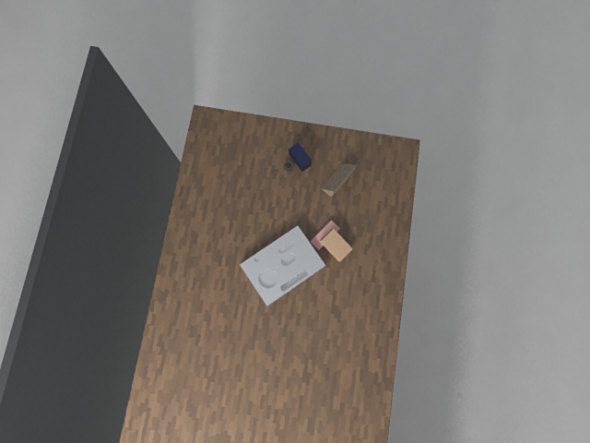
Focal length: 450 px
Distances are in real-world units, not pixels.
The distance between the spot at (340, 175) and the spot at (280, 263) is 283mm.
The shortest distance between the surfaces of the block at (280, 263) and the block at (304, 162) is 156mm.
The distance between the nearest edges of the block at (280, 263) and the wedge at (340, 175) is 124mm.
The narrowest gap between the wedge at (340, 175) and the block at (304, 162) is 61mm.
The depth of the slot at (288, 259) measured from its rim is 7mm.
